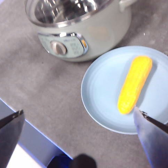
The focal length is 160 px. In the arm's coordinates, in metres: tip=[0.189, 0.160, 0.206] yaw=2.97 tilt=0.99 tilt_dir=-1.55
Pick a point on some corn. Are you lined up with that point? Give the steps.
Corn: at (135, 84)
Going straight down, the gripper lands at: (109, 155)
Offset right in the image ≈ 0.066 m
Offset up in the image ≈ 0.116 m
Image right, in the arm's axes = (cos(yaw), sin(yaw)) = (cos(2.97), sin(2.97)) = (-0.985, 0.171)
Image up, in the arm's axes = (-sin(yaw), cos(yaw)) = (-0.171, -0.985)
Move = offset right × image right + offset up × image up = 0.066 × (-0.985, 0.171) + 0.116 × (-0.171, -0.985) = (-0.085, -0.103) m
New position = tip + move = (0.189, 0.160) + (-0.085, -0.103) = (0.104, 0.057) m
Distance to move = √((-0.085)² + (-0.103)²) = 0.134 m
Lined up (within 0.02 m)? 0.134 ≥ 0.02, so no
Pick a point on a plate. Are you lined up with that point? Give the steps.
Plate: at (102, 88)
Going straight down, the gripper lands at: (109, 155)
Offset right in the image ≈ -0.001 m
Offset up in the image ≈ 0.141 m
Image right, in the arm's axes = (cos(yaw), sin(yaw)) = (cos(2.97), sin(2.97)) = (-0.985, 0.171)
Image up, in the arm's axes = (-sin(yaw), cos(yaw)) = (-0.171, -0.985)
Move = offset right × image right + offset up × image up = -0.001 × (-0.985, 0.171) + 0.141 × (-0.171, -0.985) = (-0.023, -0.139) m
New position = tip + move = (0.189, 0.160) + (-0.023, -0.139) = (0.166, 0.021) m
Distance to move = √((-0.023)² + (-0.139)²) = 0.141 m
Lined up (within 0.02 m)? 0.141 ≥ 0.02, so no
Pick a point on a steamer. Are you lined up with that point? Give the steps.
Steamer: at (81, 28)
Going straight down, the gripper lands at: (109, 155)
Offset right in the image ≈ -0.019 m
Offset up in the image ≈ 0.211 m
Image right, in the arm's axes = (cos(yaw), sin(yaw)) = (cos(2.97), sin(2.97)) = (-0.985, 0.171)
Image up, in the arm's axes = (-sin(yaw), cos(yaw)) = (-0.171, -0.985)
Move = offset right × image right + offset up × image up = -0.019 × (-0.985, 0.171) + 0.211 × (-0.171, -0.985) = (-0.017, -0.211) m
New position = tip + move = (0.189, 0.160) + (-0.017, -0.211) = (0.172, -0.051) m
Distance to move = √((-0.017)² + (-0.211)²) = 0.212 m
Lined up (within 0.02 m)? 0.212 ≥ 0.02, so no
